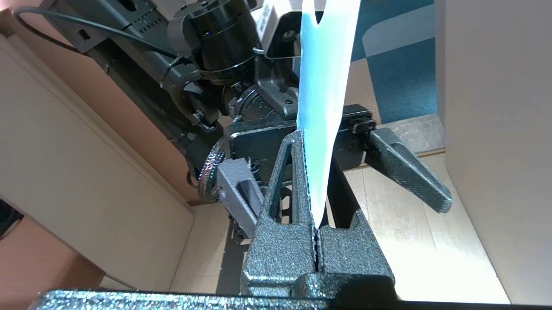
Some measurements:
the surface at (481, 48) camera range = 0.556 m
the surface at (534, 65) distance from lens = 0.406 m
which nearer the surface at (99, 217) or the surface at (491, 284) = the surface at (491, 284)
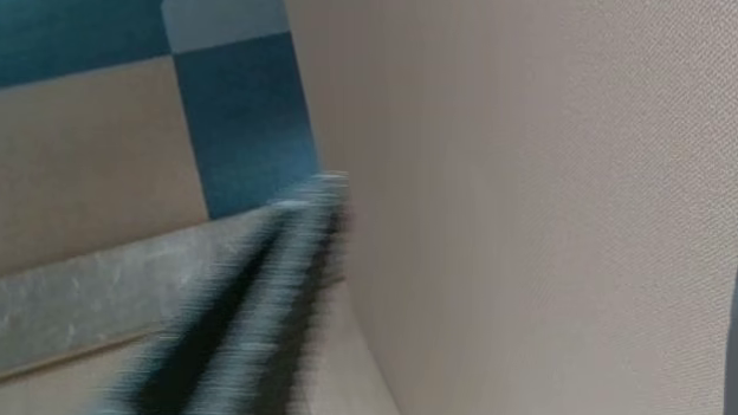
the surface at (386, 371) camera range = 1.162 m
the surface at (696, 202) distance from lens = 0.233 m
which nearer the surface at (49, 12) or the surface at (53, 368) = the surface at (53, 368)
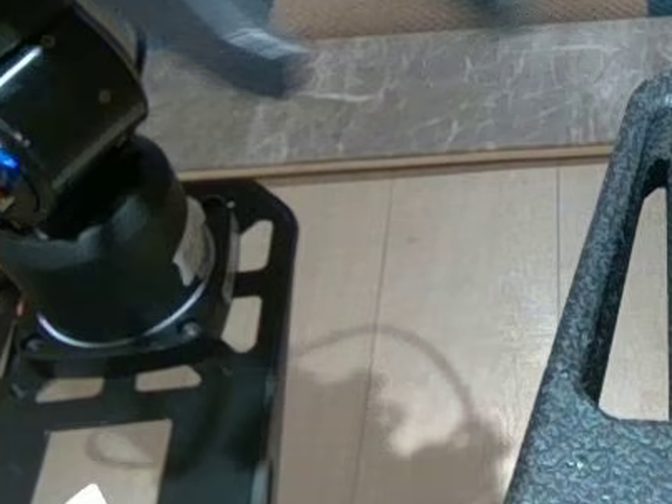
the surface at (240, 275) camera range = 0.587 m
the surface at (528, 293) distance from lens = 1.172 m
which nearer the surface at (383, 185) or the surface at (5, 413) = the surface at (5, 413)
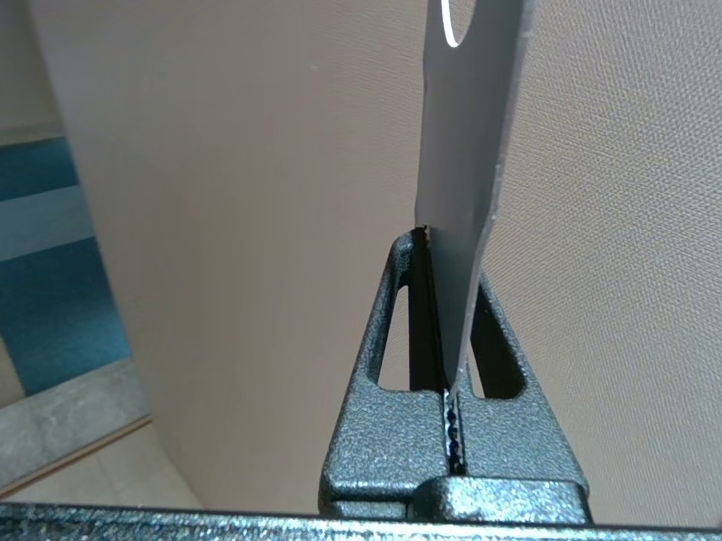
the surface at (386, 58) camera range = 0.229 m
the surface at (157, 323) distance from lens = 0.735 m
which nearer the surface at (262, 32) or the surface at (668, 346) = the surface at (668, 346)
